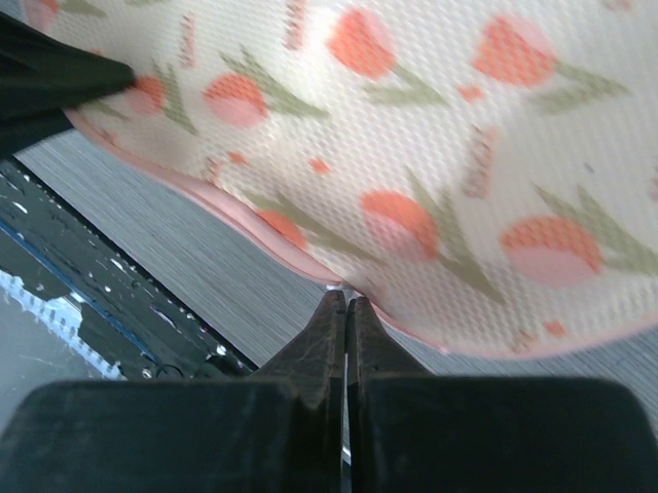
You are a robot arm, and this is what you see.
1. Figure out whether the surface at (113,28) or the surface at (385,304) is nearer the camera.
surface at (385,304)
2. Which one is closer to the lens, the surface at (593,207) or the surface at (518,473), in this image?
surface at (518,473)
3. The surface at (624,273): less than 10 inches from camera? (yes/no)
yes
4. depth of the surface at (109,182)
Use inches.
11.6
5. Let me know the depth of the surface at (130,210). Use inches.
11.7
